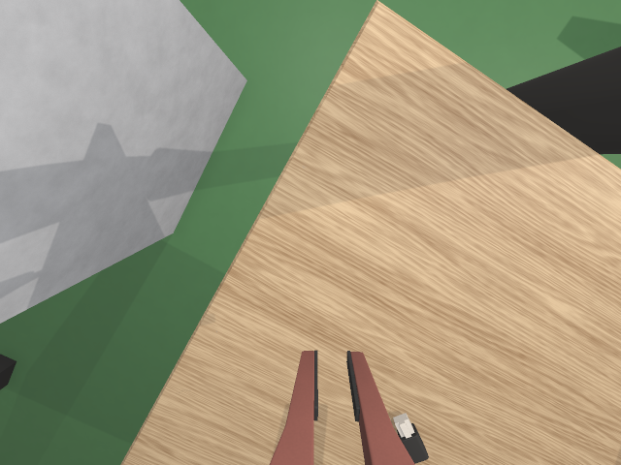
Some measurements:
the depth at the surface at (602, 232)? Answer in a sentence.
The distance between the lens and the surface at (602, 232) is 20.7 cm.
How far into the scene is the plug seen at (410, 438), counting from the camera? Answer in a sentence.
As far as I can tell, the plug seen at (410, 438) is 23.7 cm from the camera.
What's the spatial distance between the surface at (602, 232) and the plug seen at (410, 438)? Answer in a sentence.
From the surface at (602, 232) to the plug seen at (410, 438) it is 21.1 cm.
